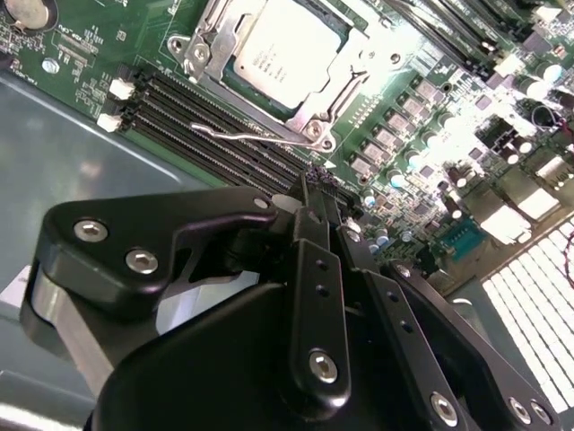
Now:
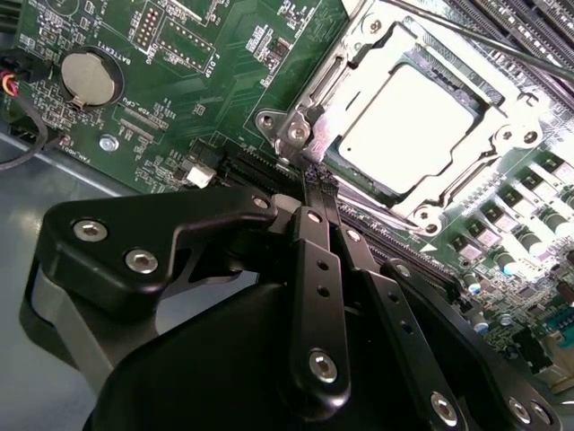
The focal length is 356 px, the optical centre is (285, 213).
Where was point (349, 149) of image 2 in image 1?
[242, 67]
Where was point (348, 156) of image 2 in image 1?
[243, 74]
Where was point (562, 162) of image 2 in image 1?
[422, 79]
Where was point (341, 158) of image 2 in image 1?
[238, 76]
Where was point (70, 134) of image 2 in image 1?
[18, 58]
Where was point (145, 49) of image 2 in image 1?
out of view
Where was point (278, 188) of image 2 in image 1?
[192, 105]
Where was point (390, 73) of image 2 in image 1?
out of view
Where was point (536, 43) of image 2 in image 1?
out of view
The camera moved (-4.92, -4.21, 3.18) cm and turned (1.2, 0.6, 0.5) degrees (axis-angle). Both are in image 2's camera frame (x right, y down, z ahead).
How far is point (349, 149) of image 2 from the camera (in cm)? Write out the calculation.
Same point in image 1: (242, 67)
Lens distortion: small
With the camera's turn undone = (242, 67) rotated by (-1.2, -0.6, -0.5) degrees = (237, 76)
Shift in x = 237 - 349 = -112 px
Pixels from centre = 237 - 285 = -48 px
Depth = (focal length × move right - pixels from centre × move ahead) / shift = (356 × (-4.92) - (-48) × 3.18) / (-112) = (-1751.52 - (-152.64)) / (-112) = -1598.88 / (-112) = 14.3 cm
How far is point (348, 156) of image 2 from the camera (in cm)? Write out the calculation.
Same point in image 1: (243, 74)
Lens distortion: small
With the camera's turn undone = (243, 74) rotated by (-1.2, -0.6, -0.5) degrees = (238, 83)
Shift in x = 238 - 348 = -110 px
Pixels from centre = 238 - 285 = -47 px
Depth = (focal length × move right - pixels from centre × move ahead) / shift = (356 × (-4.92) - (-47) × 3.18) / (-110) = (-1751.52 - (-149.46)) / (-110) = -1602.06 / (-110) = 14.6 cm
